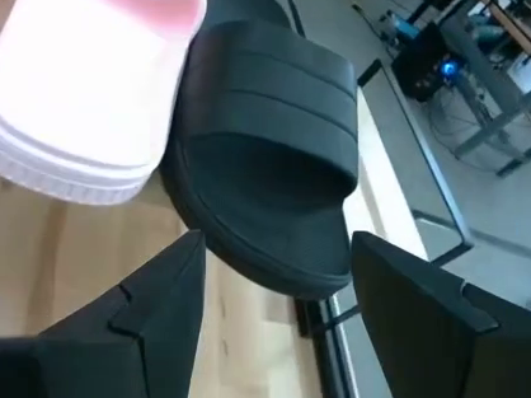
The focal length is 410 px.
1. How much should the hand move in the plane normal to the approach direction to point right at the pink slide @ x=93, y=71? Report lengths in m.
Left 0.083 m, up 0.035 m.
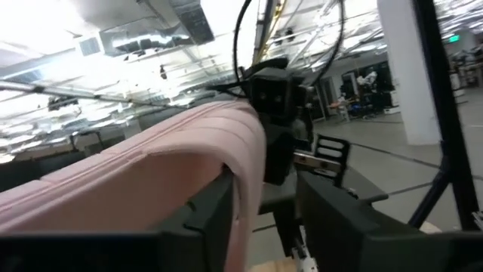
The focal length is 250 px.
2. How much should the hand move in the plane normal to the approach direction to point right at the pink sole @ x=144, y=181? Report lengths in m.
Left 0.067 m, down 0.015 m.
